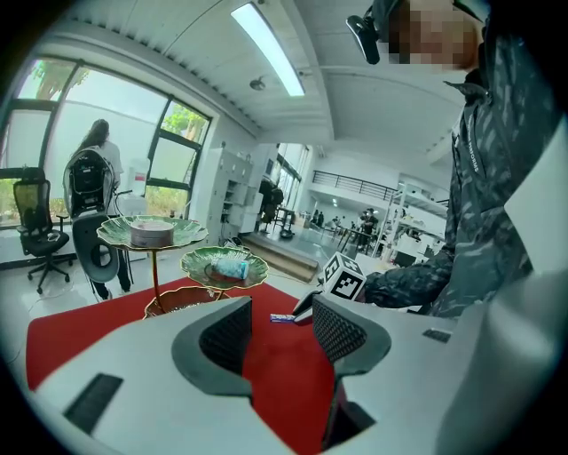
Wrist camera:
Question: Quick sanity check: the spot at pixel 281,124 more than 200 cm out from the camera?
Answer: yes

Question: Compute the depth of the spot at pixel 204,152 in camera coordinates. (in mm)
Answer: 2239 mm.

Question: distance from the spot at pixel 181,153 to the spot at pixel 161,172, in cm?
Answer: 52.6 cm

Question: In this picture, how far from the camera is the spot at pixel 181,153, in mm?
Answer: The depth is 1999 mm.

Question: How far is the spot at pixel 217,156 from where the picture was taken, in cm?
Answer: The depth is 205.6 cm.

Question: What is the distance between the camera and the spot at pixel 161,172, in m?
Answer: Around 1.828 m.

